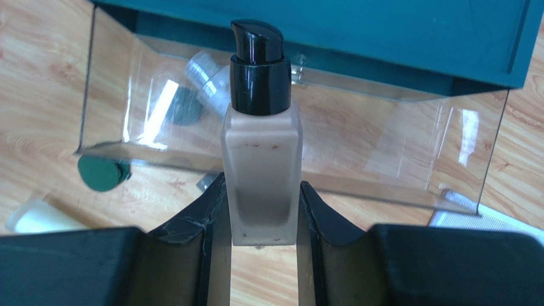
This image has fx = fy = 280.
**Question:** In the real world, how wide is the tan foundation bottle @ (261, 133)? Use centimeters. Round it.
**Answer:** 3 cm.

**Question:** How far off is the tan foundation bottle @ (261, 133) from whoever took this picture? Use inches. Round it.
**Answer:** 4 in.

